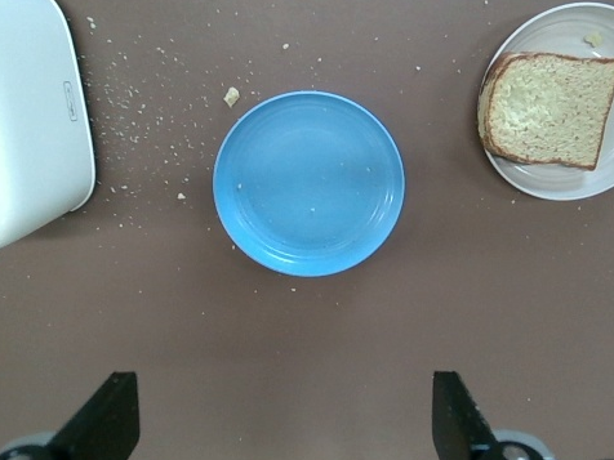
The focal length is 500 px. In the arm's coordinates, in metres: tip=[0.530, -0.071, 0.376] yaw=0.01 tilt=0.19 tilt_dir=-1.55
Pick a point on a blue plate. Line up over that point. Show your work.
Blue plate: at (307, 168)
Going straight down, the gripper lands at: (308, 153)
Offset right in the image ≈ -0.001 m
Offset up in the image ≈ -0.016 m
Image right, in the arm's axes = (cos(yaw), sin(yaw)) = (cos(0.01), sin(0.01)) = (1.000, 0.010)
Image up, in the arm's axes = (-sin(yaw), cos(yaw)) = (-0.010, 1.000)
Move = offset right × image right + offset up × image up = -0.001 × (1.000, 0.010) + (-0.016) × (-0.010, 1.000) = (-0.001, -0.016) m
Target = tip + move = (0.530, -0.071) + (-0.001, -0.016) = (0.529, -0.087) m
Length of the move = √((-0.001)² + (-0.016)²) = 0.016 m
Lined up to begin with (within 0.02 m)? 0.016 < 0.02, so yes
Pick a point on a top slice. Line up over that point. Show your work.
Top slice: at (544, 103)
Going straight down, the gripper lands at: (308, 153)
Offset right in the image ≈ 0.234 m
Offset up in the image ≈ 0.052 m
Image right, in the arm's axes = (cos(yaw), sin(yaw)) = (cos(0.01), sin(0.01)) = (1.000, 0.010)
Image up, in the arm's axes = (-sin(yaw), cos(yaw)) = (-0.010, 1.000)
Move = offset right × image right + offset up × image up = 0.234 × (1.000, 0.010) + 0.052 × (-0.010, 1.000) = (0.233, 0.054) m
Target = tip + move = (0.530, -0.071) + (0.233, 0.054) = (0.763, -0.017) m
Length of the move = √(0.233² + 0.054²) = 0.239 m
Lined up to begin with (within 0.02 m)? 0.239 ≥ 0.02, so no
